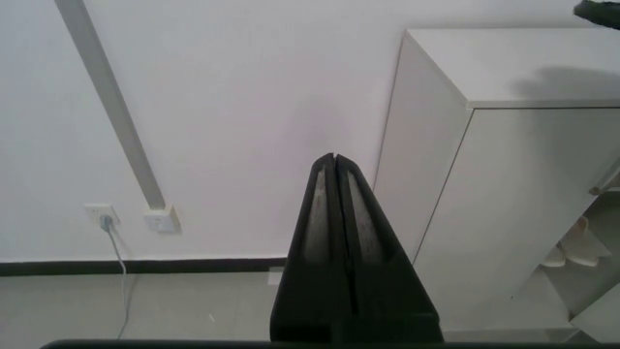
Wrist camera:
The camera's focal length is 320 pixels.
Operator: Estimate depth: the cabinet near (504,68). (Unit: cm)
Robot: about 44 centimeters
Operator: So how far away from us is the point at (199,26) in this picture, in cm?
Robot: about 60 centimeters
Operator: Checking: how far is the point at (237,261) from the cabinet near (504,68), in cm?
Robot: about 90 centimeters
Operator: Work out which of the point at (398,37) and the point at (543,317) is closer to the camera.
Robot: the point at (398,37)
